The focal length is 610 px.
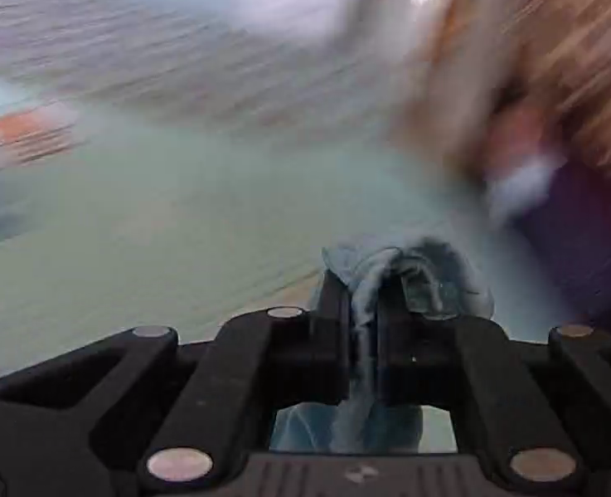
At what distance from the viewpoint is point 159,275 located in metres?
0.48

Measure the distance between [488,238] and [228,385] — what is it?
25.12 inches

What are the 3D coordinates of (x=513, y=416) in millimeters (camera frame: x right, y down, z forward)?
(24, 21, 69)

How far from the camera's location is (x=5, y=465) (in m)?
0.06

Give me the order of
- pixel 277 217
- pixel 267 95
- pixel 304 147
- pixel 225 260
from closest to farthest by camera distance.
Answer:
pixel 225 260 → pixel 277 217 → pixel 304 147 → pixel 267 95

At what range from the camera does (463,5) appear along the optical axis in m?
3.03

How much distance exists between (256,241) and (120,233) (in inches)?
4.84

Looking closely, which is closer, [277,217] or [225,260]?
[225,260]

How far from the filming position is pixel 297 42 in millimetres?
1404

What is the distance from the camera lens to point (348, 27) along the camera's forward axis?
2.40m

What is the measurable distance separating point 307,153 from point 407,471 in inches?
29.34

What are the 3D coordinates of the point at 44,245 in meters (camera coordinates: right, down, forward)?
(-0.206, 0.004, 0.462)

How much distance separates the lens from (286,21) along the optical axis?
2318mm

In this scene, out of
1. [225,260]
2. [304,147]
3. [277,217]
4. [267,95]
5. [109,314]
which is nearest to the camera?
[109,314]

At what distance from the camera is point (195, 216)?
57.3 cm

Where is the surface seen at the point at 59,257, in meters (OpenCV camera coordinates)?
(-0.190, 0.012, 0.455)

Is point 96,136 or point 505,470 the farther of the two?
point 96,136

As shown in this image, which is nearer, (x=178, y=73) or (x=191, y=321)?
(x=191, y=321)

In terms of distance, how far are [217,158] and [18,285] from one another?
0.33 m

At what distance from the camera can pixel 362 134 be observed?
0.92m

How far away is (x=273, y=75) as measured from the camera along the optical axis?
3.537 ft

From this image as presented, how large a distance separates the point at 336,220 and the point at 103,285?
0.27 meters

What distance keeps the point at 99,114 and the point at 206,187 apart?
0.646 feet
